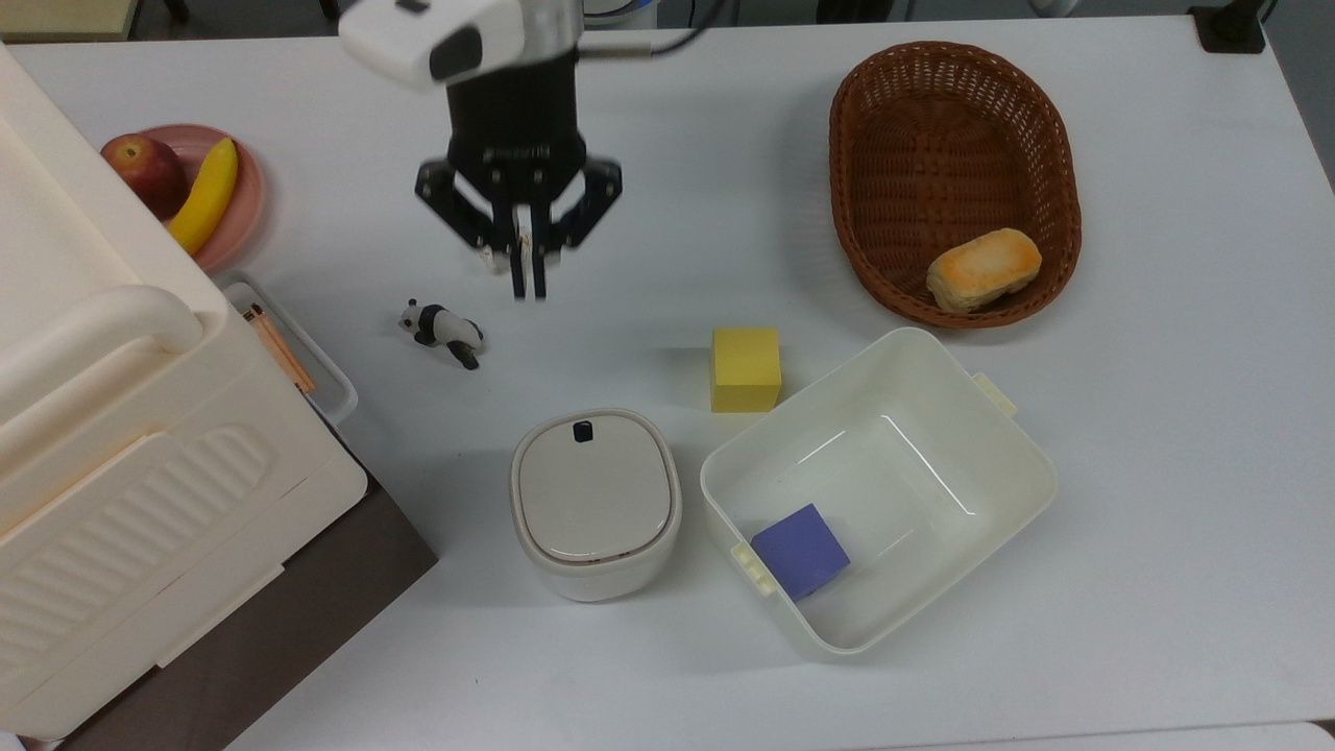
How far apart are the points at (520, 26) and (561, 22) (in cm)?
2.5
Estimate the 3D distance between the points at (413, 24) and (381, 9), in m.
0.026
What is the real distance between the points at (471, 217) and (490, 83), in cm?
12.7
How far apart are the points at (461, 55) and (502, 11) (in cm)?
3.0
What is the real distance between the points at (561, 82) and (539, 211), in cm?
8.9
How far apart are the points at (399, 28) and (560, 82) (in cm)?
9.7
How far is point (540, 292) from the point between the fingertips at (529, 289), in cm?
1.5
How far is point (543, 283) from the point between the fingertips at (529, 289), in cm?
1.7
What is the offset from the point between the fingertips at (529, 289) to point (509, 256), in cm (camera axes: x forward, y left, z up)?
-3.2, 0.8, 1.9
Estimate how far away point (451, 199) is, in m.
0.585
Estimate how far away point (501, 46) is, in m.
0.477
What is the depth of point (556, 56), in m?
0.543
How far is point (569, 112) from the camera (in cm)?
54.2
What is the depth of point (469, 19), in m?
0.459
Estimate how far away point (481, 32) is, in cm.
46.7
